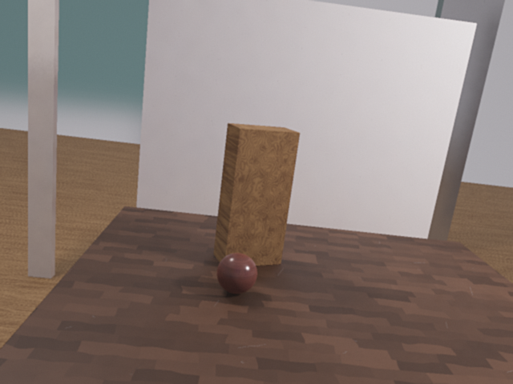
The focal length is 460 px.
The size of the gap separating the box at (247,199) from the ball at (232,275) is 49 mm.
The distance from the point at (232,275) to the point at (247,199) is 134 mm.
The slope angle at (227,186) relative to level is 90°.
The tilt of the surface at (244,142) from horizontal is 90°.
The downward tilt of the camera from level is 14°.
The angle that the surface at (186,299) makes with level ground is 0°.
